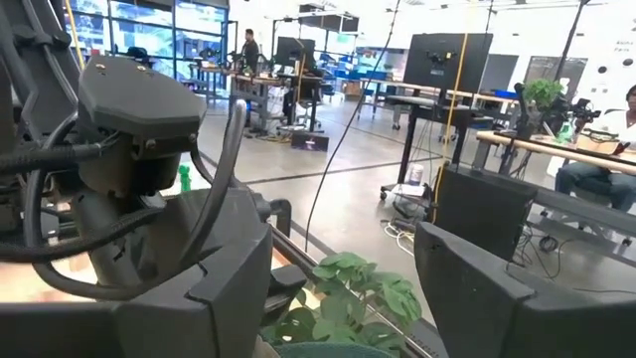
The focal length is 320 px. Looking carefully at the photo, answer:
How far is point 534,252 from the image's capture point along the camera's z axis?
7.947 ft

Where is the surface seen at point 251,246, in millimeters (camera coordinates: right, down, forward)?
(-17, 17, 83)

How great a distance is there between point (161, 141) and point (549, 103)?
102.36 inches

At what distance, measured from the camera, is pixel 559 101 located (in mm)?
2222

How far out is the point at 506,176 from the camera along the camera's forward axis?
7.236ft

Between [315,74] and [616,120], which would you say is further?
[315,74]

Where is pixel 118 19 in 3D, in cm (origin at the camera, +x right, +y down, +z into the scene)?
(-286.0, -233.7, 463.6)

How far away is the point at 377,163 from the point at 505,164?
5.932ft

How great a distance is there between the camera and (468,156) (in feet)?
8.67

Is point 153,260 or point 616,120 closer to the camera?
point 153,260

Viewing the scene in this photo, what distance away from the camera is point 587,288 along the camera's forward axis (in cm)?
204.7

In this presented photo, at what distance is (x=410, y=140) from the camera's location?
9.761 ft

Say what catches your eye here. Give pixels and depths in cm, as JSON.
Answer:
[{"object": "seated person", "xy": [621, 123], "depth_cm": 206.7}]

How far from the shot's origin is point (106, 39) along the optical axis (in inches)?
183.11

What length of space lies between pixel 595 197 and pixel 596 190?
0.06m

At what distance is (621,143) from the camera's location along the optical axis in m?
1.91

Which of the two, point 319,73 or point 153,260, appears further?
point 319,73

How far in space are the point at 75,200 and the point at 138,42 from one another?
5.60 m
